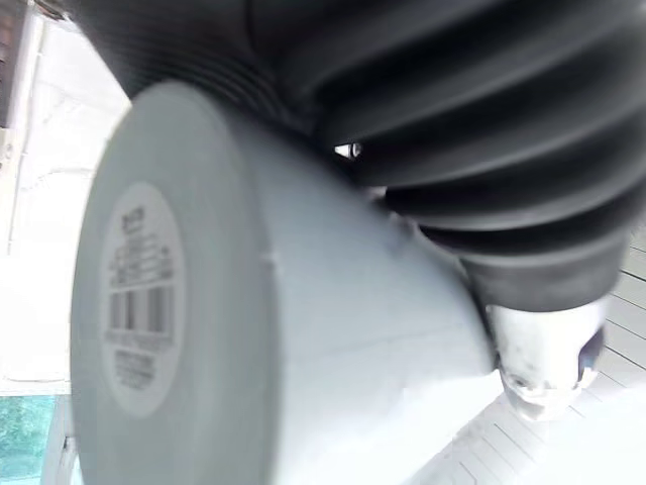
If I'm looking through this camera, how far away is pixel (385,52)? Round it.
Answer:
I'd say 5 cm.
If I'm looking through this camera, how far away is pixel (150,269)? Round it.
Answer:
I'd say 7 cm.
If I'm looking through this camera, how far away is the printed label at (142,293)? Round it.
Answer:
I'd say 7 cm.
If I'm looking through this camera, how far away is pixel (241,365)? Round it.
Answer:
I'd say 5 cm.
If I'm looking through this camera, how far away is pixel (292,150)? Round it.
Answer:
I'd say 6 cm.
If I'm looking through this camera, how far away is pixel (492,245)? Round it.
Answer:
I'd say 6 cm.
